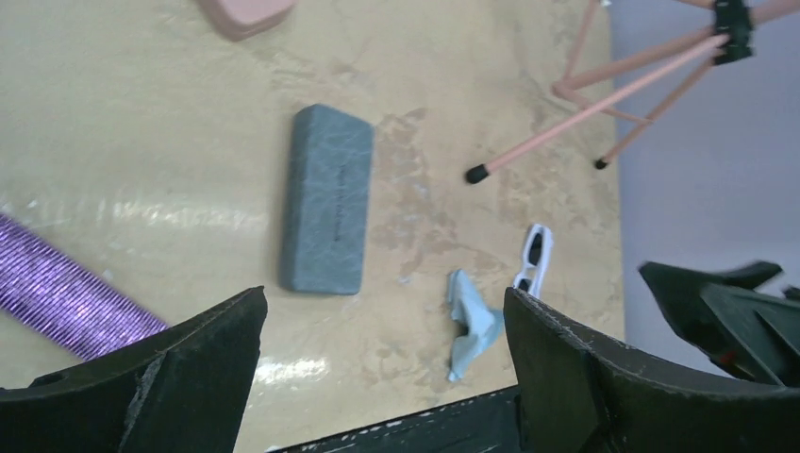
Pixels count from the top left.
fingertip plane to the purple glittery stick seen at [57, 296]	1.6 inches
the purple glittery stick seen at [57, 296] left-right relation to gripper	left
